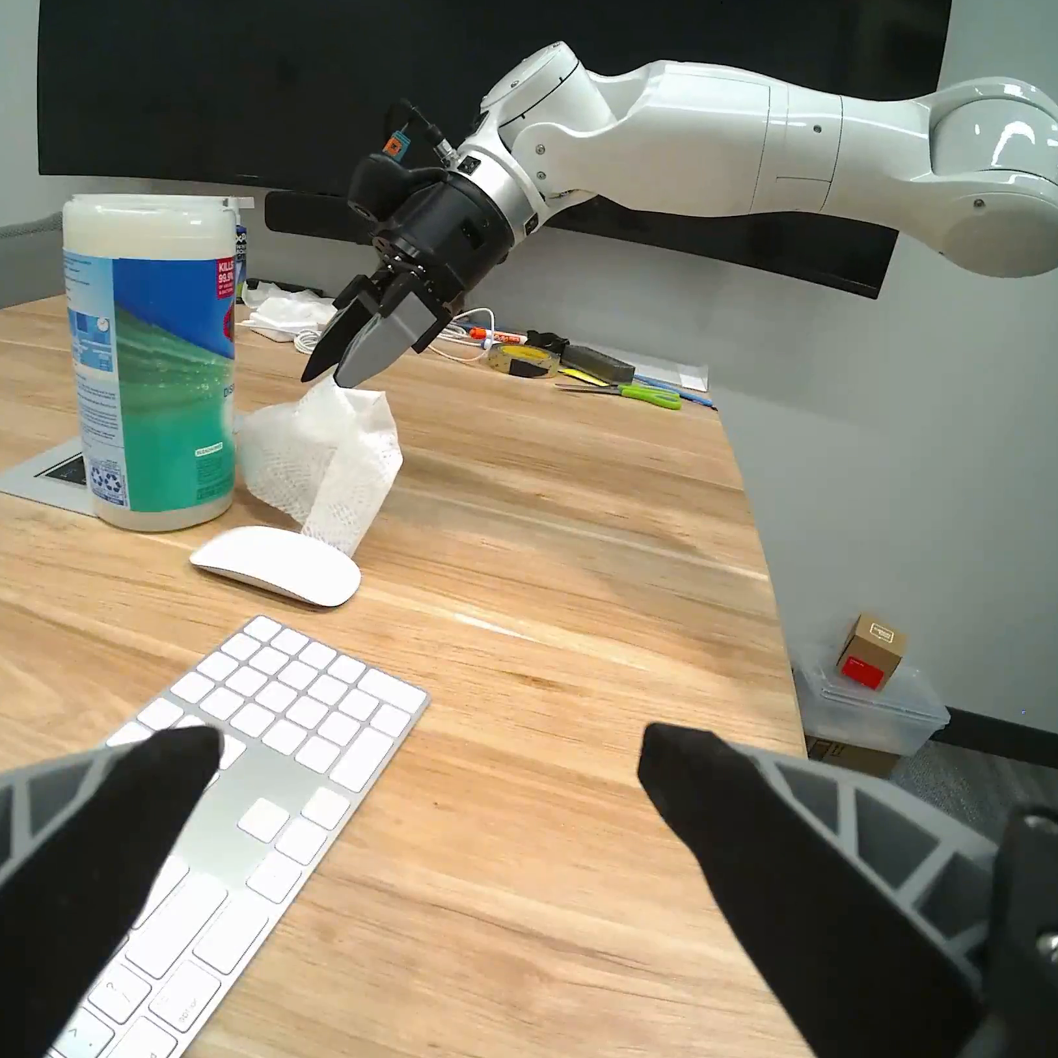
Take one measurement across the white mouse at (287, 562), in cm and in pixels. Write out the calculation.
True size ≈ 10.6 cm
Edges: (211, 538), (358, 585)
Size in the image = √((358 − 211)² + (585 − 538)²) = 154 px
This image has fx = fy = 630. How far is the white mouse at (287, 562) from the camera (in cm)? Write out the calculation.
Depth = focal length × true size / size in the image = 630 × 10.6 / 154 = 43.4 cm
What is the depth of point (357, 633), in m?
0.379
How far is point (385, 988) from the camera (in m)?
0.212
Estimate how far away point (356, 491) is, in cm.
41.5
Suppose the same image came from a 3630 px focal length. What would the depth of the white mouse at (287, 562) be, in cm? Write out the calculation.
Depth = focal length × true size / size in the image = 3630 × 10.6 / 154 = 249.9 cm
